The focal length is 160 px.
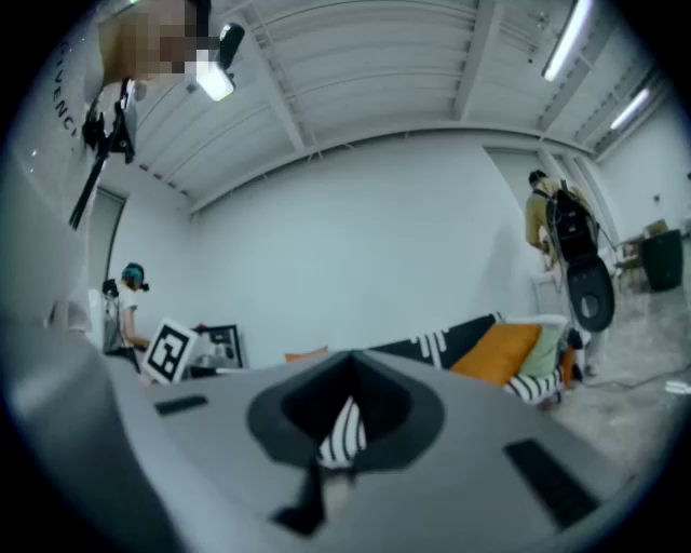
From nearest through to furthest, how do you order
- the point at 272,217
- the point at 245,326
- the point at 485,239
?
the point at 485,239
the point at 245,326
the point at 272,217

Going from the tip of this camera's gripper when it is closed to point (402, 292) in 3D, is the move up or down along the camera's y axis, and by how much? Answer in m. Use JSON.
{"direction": "down", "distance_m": 0.125}

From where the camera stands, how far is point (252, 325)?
142.5 centimetres

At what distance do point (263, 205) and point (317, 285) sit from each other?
1200mm

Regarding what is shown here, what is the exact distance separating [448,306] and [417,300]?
267 millimetres

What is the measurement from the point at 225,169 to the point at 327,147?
137.0 cm

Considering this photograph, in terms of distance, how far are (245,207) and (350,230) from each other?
141.3 centimetres

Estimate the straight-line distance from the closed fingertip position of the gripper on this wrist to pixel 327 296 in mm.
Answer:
1285

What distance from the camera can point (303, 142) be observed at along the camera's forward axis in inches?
59.73

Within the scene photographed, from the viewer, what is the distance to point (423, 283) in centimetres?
125.8

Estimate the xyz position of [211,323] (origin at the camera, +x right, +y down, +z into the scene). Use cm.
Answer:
(-162.1, 62.4, 151.5)

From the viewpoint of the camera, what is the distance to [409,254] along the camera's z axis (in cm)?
132.8

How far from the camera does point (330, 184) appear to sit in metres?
1.622

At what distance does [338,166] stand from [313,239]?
918 mm

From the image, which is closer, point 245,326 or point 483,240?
point 483,240

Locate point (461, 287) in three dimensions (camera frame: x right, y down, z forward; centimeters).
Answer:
(92.8, 14.7, 119.4)

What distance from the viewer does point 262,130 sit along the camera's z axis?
4.320 feet

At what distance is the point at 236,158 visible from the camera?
1528mm

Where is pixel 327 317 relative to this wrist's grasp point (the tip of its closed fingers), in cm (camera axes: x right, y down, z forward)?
(-17.8, 34.0, 122.2)

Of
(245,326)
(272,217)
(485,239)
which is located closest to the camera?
(485,239)

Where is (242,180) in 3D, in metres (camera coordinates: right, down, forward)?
(-1.343, -1.117, 1.671)

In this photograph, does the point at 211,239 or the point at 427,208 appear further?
the point at 211,239

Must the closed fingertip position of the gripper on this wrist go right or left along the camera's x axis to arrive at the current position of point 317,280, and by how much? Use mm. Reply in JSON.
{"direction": "left", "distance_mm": 272}

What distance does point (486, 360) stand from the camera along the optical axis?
0.645 meters

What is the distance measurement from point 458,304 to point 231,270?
227.7cm

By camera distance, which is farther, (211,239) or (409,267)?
(211,239)

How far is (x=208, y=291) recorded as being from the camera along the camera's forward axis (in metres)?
1.610
